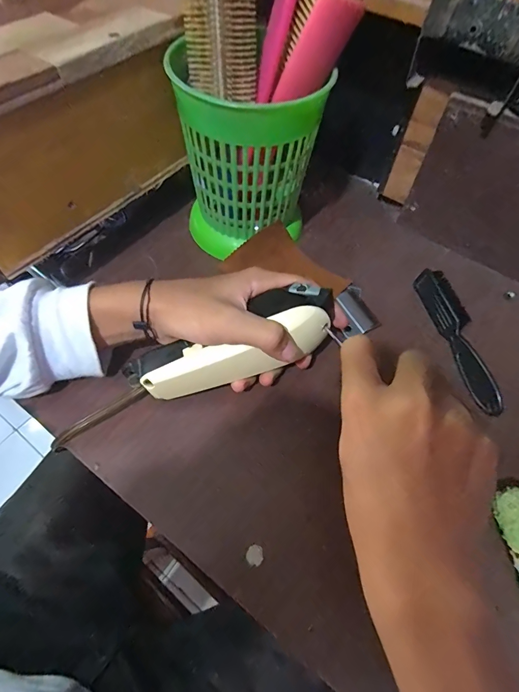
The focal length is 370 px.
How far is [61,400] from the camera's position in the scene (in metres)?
0.285

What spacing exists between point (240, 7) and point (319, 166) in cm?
19.4

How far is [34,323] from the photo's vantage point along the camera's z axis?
0.803 ft

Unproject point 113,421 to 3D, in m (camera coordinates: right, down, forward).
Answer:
(-0.112, 0.057, 0.279)

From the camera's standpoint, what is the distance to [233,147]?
0.265 m

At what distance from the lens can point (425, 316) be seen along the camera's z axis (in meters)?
0.337

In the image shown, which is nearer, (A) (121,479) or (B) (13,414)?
(A) (121,479)

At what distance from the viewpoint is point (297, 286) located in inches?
10.67

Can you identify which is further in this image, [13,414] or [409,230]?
[13,414]

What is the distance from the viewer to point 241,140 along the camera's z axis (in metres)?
0.258

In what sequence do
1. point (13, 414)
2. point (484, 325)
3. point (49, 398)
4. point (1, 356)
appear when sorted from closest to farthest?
1. point (1, 356)
2. point (49, 398)
3. point (484, 325)
4. point (13, 414)

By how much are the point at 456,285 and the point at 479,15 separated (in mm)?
203

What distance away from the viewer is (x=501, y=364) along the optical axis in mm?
317

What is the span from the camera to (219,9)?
246 millimetres

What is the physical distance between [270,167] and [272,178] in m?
0.011

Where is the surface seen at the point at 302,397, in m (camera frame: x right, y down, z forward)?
(0.034, 0.040, 0.289)

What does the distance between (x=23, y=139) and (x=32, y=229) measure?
2.37 inches

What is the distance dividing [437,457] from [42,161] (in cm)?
30.2

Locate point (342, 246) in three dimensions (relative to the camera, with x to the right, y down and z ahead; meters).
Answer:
(0.087, -0.104, 0.382)

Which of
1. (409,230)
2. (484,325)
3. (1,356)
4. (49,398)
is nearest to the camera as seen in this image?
(1,356)

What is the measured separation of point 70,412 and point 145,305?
11.1cm

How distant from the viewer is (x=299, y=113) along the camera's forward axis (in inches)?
9.85

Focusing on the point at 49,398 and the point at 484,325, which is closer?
the point at 49,398
